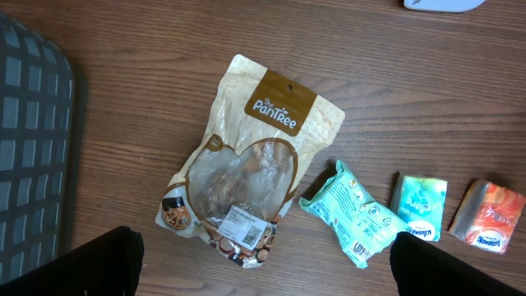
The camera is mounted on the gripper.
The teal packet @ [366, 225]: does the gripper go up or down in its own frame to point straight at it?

Down.

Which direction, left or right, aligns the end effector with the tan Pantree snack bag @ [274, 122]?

Right.

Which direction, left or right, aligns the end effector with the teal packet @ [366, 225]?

Right.

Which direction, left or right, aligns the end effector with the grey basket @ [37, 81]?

Left.

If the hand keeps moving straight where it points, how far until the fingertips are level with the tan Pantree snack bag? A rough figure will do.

217 mm.

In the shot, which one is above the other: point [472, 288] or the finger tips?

The finger tips.

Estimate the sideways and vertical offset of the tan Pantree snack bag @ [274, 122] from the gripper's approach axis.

13 mm right and 36 mm down.

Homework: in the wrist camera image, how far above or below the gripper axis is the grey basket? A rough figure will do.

19 mm up.

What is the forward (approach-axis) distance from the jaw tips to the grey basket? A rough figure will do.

180 mm.

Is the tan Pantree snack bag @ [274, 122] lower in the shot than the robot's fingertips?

No.

